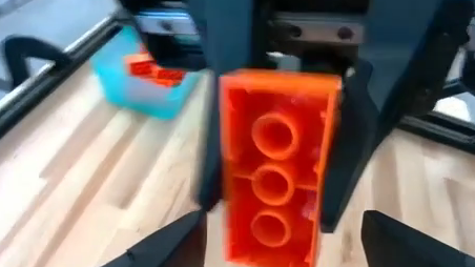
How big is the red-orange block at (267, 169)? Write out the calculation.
True size ≈ 6.6 cm
Opposite edges: (254, 266), (282, 72)
Size in the image = √((282 − 254)² + (266 − 72)²) = 196 px
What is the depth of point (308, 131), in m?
0.100
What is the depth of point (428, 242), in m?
0.083
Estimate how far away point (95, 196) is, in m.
0.400
